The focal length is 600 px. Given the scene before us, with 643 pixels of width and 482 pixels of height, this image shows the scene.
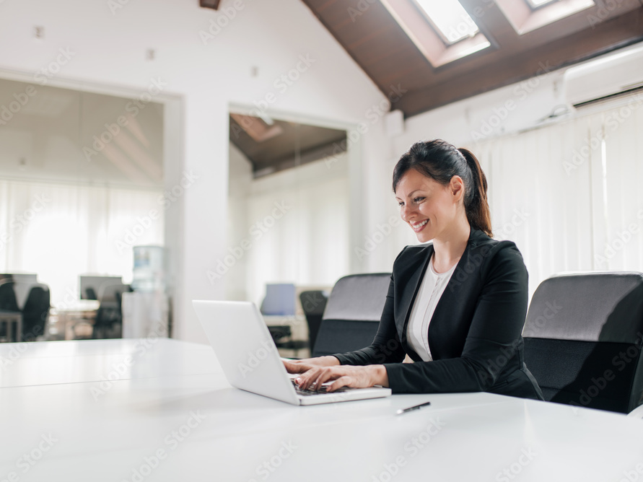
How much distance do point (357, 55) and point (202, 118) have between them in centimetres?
182

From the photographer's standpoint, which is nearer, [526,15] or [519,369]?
[519,369]

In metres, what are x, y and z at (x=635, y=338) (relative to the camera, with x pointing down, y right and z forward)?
(0.25, 0.79, 1.52)

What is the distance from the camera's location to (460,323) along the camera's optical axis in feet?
4.95

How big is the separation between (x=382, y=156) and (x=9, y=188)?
11.4 feet

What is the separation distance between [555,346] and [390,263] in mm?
4272

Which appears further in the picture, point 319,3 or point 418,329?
point 319,3

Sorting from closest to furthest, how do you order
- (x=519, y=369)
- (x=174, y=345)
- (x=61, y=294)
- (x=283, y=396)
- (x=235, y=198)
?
(x=283, y=396) < (x=519, y=369) < (x=174, y=345) < (x=61, y=294) < (x=235, y=198)

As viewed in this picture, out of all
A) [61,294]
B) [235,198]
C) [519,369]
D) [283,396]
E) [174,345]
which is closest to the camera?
[283,396]

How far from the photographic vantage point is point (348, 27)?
5.68 metres

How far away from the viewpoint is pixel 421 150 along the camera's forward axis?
171 centimetres

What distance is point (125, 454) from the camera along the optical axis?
78 centimetres

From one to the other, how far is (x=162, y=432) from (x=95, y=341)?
1993 mm

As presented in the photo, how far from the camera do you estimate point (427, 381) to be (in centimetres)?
125

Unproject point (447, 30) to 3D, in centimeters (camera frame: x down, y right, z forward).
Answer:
(-188, 113, 536)

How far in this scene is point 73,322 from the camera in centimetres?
447

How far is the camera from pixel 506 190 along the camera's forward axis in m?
5.01

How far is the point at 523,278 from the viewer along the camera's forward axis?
148 centimetres

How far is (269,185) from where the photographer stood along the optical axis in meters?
5.64

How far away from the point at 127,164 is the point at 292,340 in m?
2.14

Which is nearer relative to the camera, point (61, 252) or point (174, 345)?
point (174, 345)

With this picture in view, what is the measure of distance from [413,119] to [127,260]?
3090 mm

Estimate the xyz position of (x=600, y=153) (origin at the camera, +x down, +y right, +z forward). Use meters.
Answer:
(-0.63, 2.01, 4.34)
